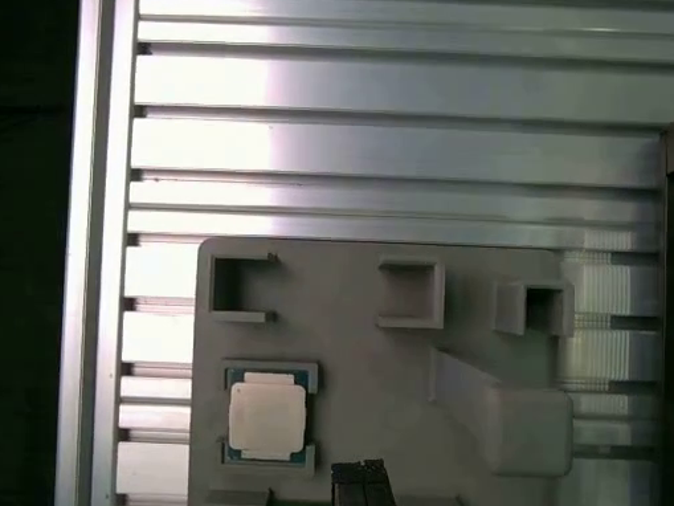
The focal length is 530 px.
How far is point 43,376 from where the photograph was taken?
1131mm

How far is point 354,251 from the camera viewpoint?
317 mm

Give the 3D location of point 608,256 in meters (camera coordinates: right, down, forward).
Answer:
(0.167, 0.002, 0.324)

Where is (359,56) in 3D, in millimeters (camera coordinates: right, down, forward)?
(14, -122, 332)

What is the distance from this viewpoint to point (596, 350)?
32.0cm

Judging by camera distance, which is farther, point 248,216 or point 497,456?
point 248,216

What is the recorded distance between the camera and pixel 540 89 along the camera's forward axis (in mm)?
331

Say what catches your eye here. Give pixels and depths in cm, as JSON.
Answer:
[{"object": "cpu", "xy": [268, 419], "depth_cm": 29.3}, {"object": "tall block", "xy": [503, 413], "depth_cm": 17.3}, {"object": "fixture", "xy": [359, 367], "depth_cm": 31.0}]

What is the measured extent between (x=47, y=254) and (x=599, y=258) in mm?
1158

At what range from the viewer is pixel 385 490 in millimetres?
135

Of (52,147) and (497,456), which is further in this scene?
(52,147)

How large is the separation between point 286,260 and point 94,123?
0.483 ft

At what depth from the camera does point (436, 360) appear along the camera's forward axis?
1.005ft

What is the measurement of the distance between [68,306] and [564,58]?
34.3cm

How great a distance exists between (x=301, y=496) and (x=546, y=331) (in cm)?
17.2

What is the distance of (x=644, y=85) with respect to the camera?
1.089ft

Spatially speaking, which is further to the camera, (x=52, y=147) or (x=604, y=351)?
(x=52, y=147)

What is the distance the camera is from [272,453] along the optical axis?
0.966 feet
